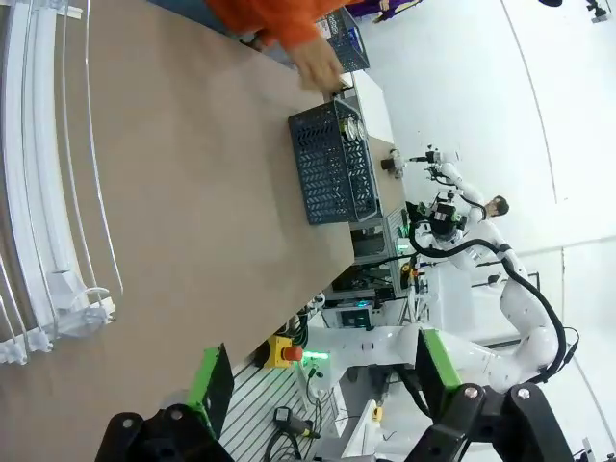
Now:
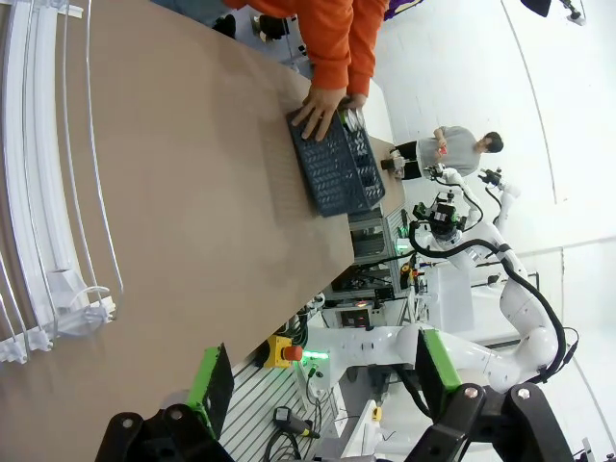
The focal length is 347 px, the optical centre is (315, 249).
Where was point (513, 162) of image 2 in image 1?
[513, 161]
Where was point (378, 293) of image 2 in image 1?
[379, 292]
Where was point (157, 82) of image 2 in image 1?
[156, 83]
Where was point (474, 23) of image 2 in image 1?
[474, 23]
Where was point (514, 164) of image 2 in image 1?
[514, 163]
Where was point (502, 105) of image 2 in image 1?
[502, 105]
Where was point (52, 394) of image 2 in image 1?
[52, 395]
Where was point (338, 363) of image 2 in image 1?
[338, 363]
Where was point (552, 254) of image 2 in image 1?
[553, 254]
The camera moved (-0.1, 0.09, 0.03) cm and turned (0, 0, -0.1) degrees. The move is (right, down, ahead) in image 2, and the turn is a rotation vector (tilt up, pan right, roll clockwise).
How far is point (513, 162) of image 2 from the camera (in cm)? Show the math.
Same point in image 1: (513, 161)
Lens distortion: too large to triangulate
Depth ≈ 351.4 cm
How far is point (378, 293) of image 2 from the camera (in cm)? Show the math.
Same point in image 1: (379, 292)
Lens distortion: small
Corrected for the turn = (379, 292) rotated by (0, 0, 0.1) degrees = (379, 292)
Disparity in x = 379 - 378 = 1 px, too small to triangulate
Depth ≈ 294.5 cm
